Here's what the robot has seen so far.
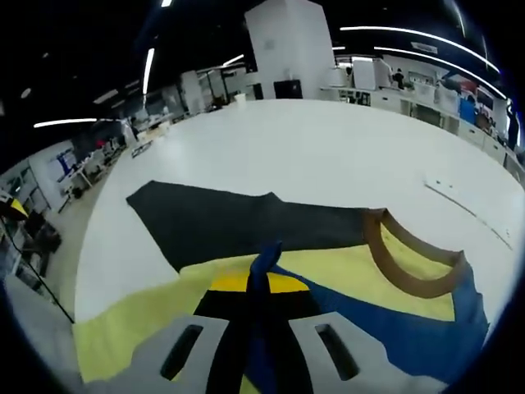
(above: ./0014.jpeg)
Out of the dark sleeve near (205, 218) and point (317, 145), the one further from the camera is point (317, 145).
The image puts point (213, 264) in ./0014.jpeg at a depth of 15.0 cm.
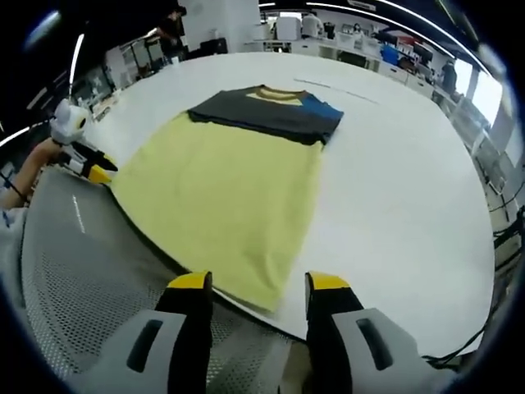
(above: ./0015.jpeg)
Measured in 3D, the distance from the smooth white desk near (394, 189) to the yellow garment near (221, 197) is 24.9 cm.
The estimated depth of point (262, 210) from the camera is 20.1 cm.
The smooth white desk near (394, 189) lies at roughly 20.2 cm from the camera.
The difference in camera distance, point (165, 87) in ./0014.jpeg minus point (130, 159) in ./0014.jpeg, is 344.4 cm.
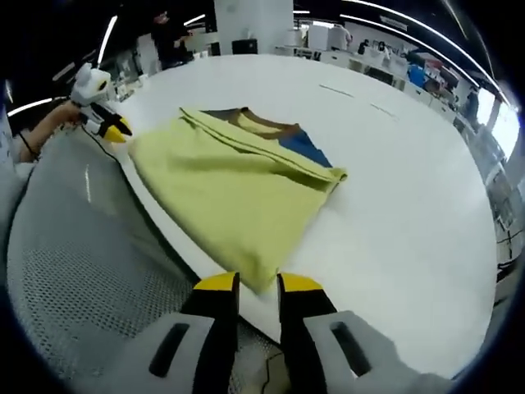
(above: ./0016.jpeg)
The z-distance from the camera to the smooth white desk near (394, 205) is 18.1 cm.
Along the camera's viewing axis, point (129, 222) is 19.7 cm out.
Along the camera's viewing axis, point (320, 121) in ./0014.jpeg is 49.2 cm out.
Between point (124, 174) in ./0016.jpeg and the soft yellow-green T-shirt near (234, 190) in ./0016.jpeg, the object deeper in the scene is point (124, 174) in ./0016.jpeg.
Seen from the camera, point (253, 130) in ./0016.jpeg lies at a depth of 27.9 cm.
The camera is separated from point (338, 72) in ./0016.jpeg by 62.7 cm.
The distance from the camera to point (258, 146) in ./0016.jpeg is 22.8 cm.
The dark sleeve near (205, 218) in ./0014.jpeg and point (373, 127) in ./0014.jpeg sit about 50.8 cm from each other.
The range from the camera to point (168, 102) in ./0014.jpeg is 446.0 cm.
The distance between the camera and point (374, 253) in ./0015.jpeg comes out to 15.7 cm.
